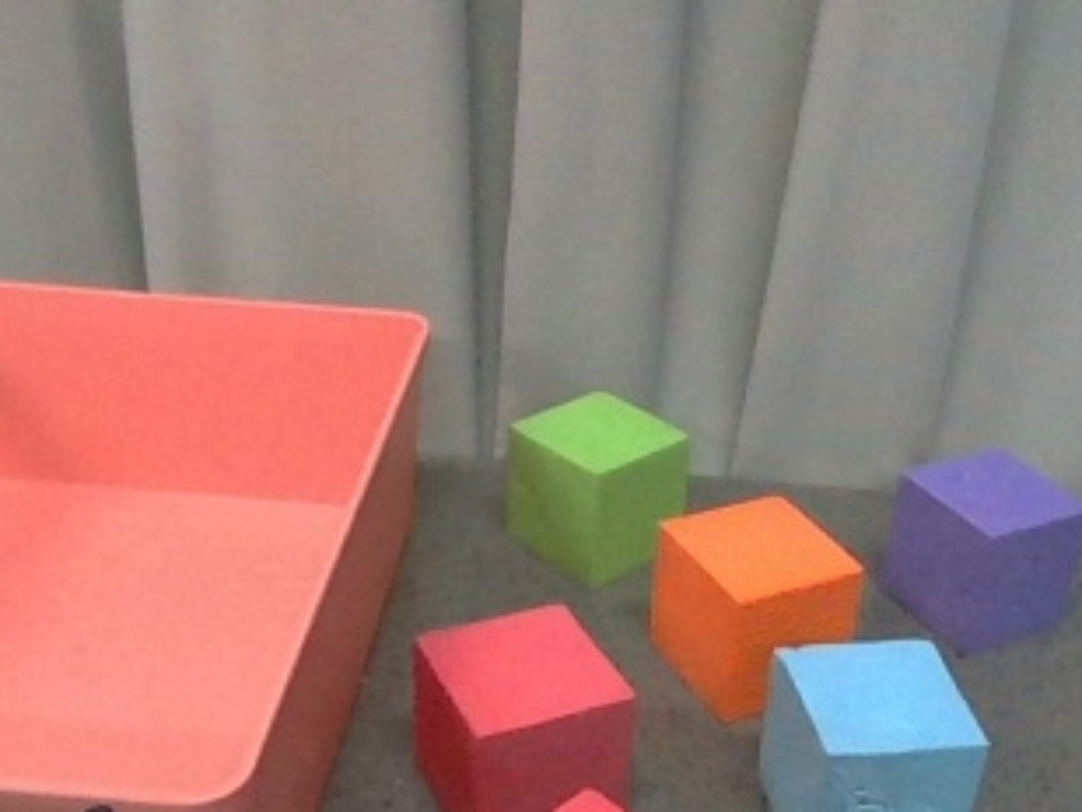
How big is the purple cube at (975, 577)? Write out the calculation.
Real size ≈ 9.2 cm
Edge pixels: (959, 648), (1005, 454)
Apparent size = √((1005 − 959)² + (648 − 454)²) = 199 px
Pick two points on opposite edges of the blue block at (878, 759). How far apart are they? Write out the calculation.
Real size ≈ 8.2 cm
Edge pixels: (761, 767), (984, 752)
Apparent size = √((984 − 761)² + (767 − 752)²) = 224 px
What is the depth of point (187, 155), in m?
0.661
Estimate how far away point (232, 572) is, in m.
0.626
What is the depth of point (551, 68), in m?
0.605
